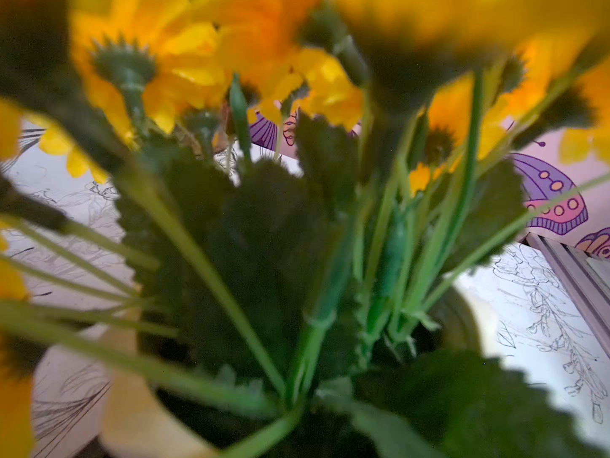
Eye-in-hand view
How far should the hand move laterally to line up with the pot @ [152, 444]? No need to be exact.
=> left: 1 inch
